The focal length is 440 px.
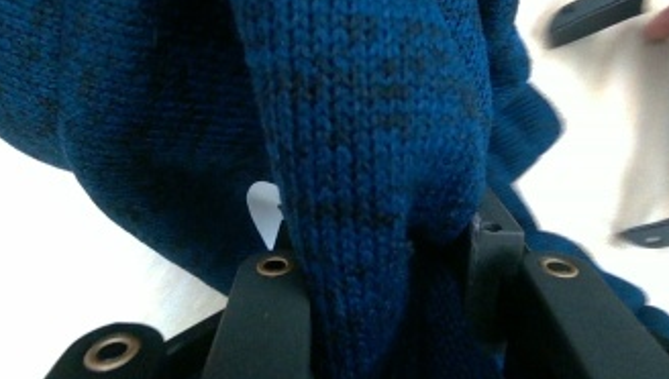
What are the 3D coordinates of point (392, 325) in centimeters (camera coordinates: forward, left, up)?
(7.5, -1.0, -2.3)

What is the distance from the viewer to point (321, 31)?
0.06 m

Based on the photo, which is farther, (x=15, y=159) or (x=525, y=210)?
(x=525, y=210)

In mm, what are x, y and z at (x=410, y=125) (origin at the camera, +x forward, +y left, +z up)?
(66, -12, 10)

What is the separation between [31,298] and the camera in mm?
151

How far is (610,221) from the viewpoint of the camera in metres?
0.20

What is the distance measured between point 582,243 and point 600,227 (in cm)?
1.3

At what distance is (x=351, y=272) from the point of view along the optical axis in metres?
0.07

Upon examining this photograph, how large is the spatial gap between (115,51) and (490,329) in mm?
81

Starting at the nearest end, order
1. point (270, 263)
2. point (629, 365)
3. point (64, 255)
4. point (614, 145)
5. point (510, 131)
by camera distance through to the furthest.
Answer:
point (629, 365) < point (270, 263) < point (64, 255) < point (510, 131) < point (614, 145)

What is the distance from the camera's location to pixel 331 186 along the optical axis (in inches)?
2.59

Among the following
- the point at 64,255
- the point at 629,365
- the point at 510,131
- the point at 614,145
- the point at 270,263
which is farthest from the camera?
the point at 614,145

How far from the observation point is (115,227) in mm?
160

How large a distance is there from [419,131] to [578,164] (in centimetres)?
16.7

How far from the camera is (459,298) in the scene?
0.08 m

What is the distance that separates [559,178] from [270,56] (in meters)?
0.18

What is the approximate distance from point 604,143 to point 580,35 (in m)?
0.05

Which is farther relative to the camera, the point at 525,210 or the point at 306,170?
the point at 525,210

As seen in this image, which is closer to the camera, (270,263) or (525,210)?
(270,263)

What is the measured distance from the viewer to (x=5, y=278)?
151 mm

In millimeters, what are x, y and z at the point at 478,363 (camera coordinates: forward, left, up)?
(77, -25, -30)

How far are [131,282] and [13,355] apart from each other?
0.04 metres

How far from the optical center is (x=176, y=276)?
0.524ft
